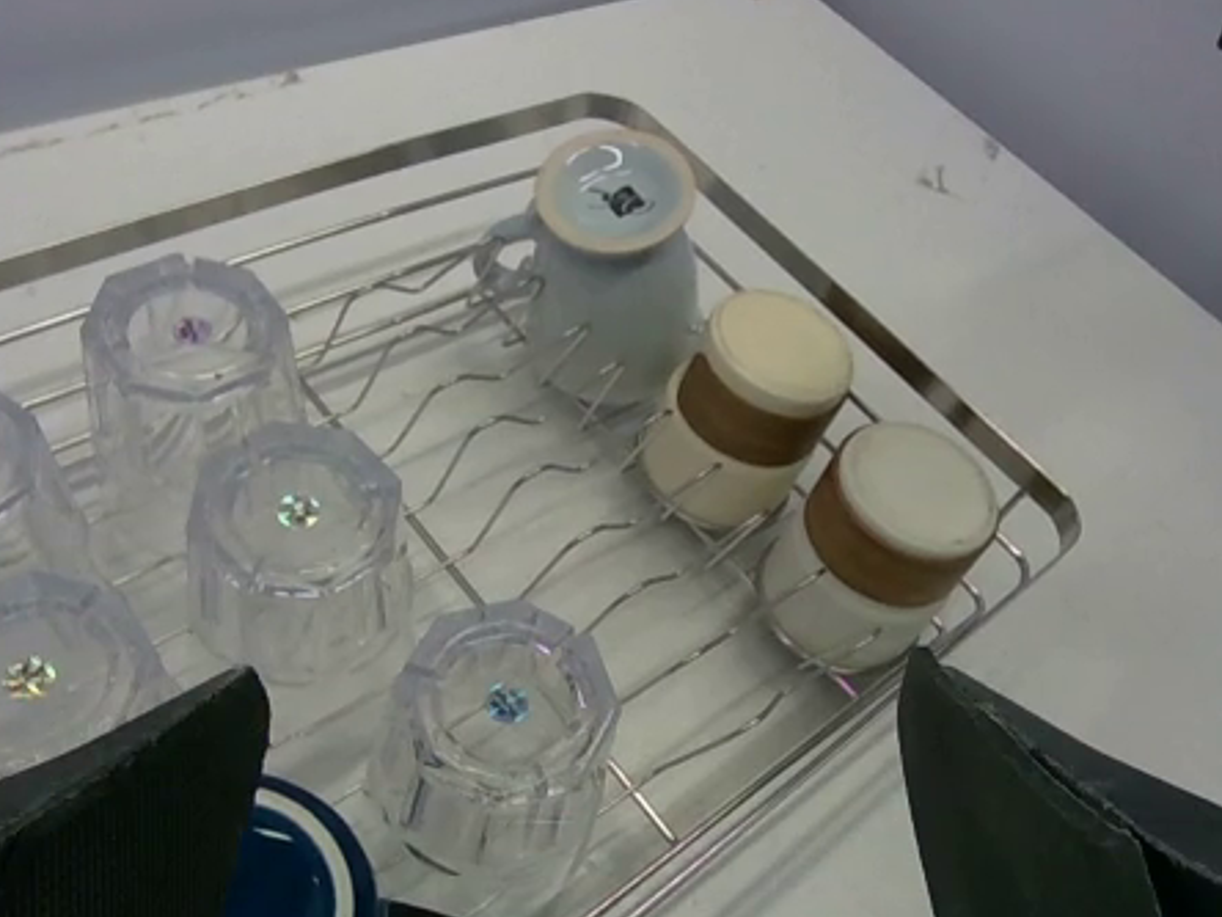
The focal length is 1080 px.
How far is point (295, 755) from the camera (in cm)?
40.5
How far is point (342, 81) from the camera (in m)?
0.65
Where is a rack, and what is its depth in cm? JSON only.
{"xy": [527, 497], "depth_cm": 50.1}
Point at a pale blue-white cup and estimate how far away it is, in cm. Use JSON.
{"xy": [612, 318], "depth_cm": 45.7}
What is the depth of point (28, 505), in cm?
32.3
